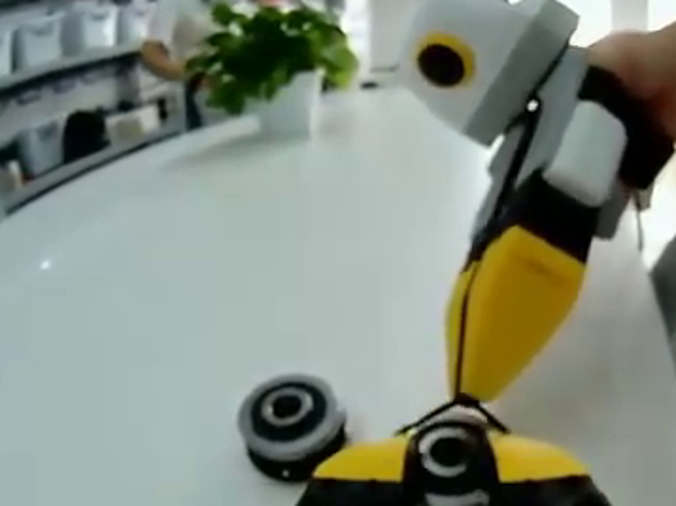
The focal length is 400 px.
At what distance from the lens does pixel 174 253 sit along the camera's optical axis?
349 mm

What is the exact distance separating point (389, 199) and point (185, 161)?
53.9 cm

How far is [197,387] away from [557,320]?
0.558ft

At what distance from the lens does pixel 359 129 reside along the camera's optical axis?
77.4cm

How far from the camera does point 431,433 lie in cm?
12.1

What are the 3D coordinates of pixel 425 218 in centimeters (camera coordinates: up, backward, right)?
(3.0, -33.4, 7.4)

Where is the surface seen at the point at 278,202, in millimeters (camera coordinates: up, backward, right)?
(53, -428, -65)

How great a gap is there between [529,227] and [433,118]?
794mm

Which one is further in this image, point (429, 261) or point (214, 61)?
point (214, 61)

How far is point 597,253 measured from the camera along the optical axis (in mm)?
239

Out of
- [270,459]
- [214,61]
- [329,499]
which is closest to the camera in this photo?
[329,499]

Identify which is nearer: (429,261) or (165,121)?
(429,261)

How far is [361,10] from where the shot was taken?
164.26 inches

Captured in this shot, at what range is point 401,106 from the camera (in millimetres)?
1039

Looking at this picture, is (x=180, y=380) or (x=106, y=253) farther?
(x=106, y=253)

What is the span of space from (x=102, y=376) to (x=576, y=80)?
0.28m

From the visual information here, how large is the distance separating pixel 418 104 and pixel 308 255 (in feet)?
2.88

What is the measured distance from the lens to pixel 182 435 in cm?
16.2

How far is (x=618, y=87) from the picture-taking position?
11.7cm

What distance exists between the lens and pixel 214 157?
0.74 meters

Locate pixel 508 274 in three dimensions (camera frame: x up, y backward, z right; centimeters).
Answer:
(-0.6, -10.0, 4.5)

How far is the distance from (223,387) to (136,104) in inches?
117.36

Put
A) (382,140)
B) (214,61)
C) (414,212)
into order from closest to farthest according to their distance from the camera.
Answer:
(414,212)
(382,140)
(214,61)
